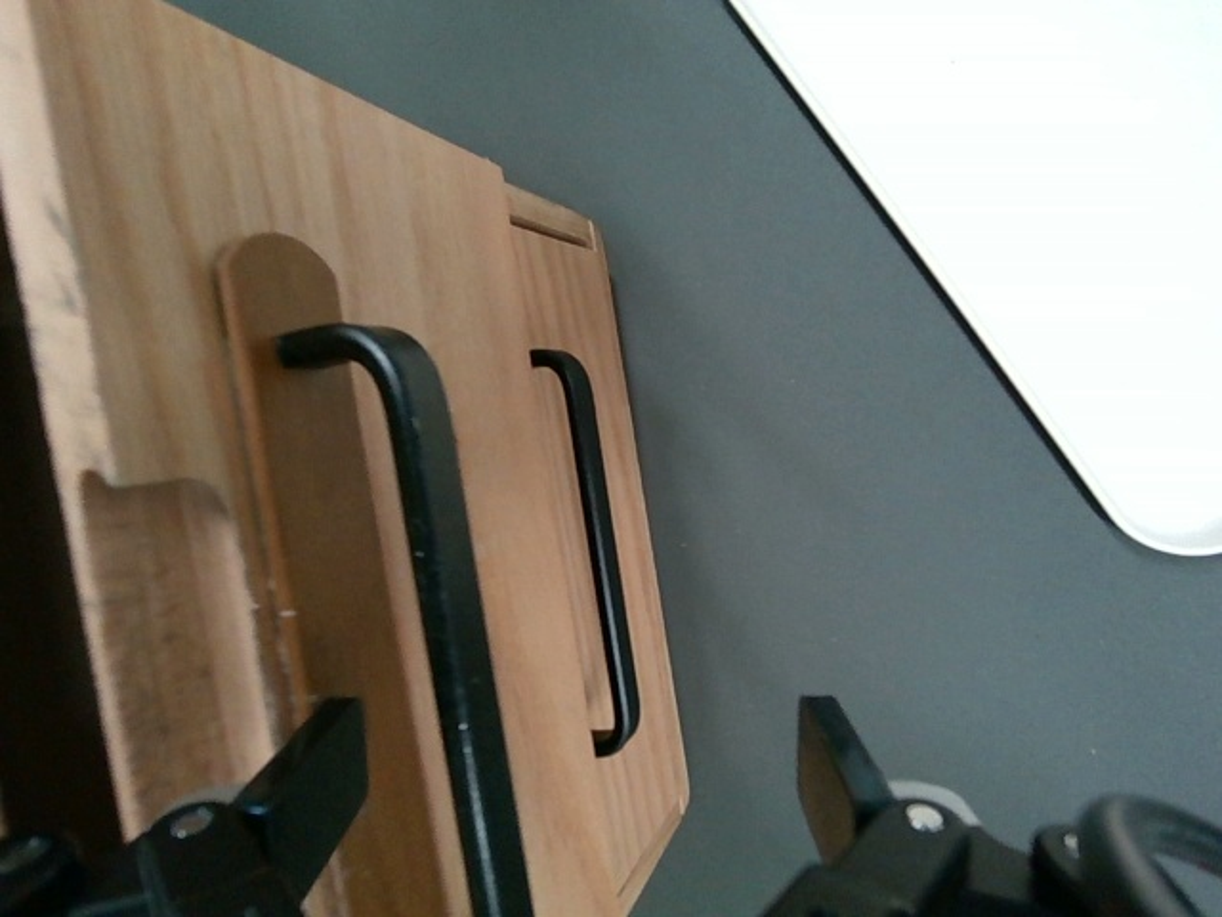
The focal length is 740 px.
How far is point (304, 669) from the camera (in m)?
0.147
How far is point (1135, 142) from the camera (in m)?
0.313
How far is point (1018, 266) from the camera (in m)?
0.336
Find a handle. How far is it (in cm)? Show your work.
Location: (579, 392)
Edges: (558, 350), (622, 746)
Span in the image = √((622 - 558)² + (746 - 350)²) = 401 px
Actual span ≈ 16.1 cm
Distance = focal length × actual span / span in the image = 740 × 16.1 / 401 = 29.7 cm
